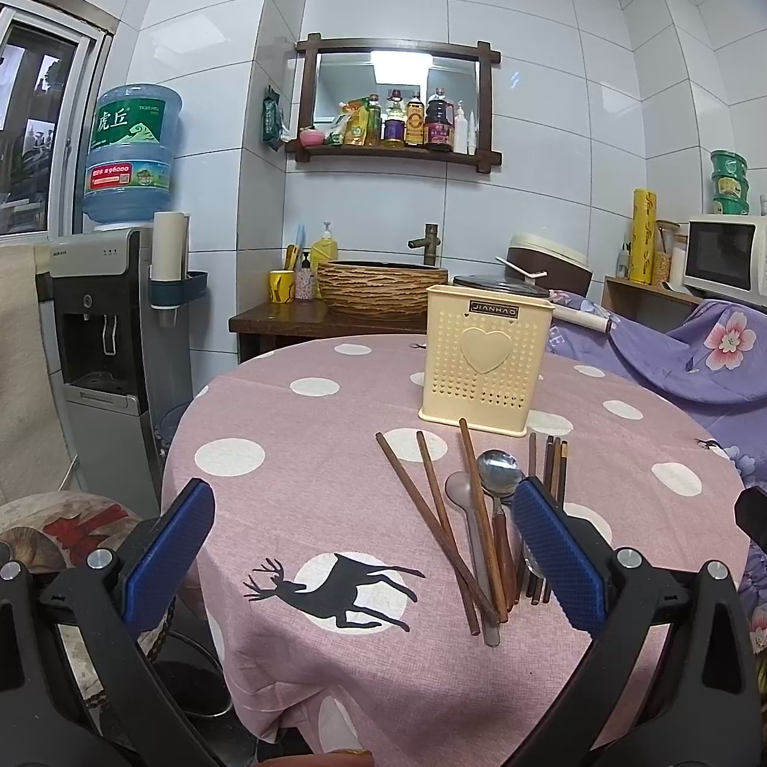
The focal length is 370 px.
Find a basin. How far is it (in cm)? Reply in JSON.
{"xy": [373, 289], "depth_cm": 93.2}
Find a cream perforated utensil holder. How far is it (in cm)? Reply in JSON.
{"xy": [487, 339], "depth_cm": 38.6}
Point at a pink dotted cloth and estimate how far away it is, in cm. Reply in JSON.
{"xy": [279, 434], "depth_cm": 39.4}
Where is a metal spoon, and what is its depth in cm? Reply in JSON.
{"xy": [457, 485], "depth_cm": 31.3}
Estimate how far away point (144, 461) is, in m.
0.87
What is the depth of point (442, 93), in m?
1.01
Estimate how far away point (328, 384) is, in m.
0.54
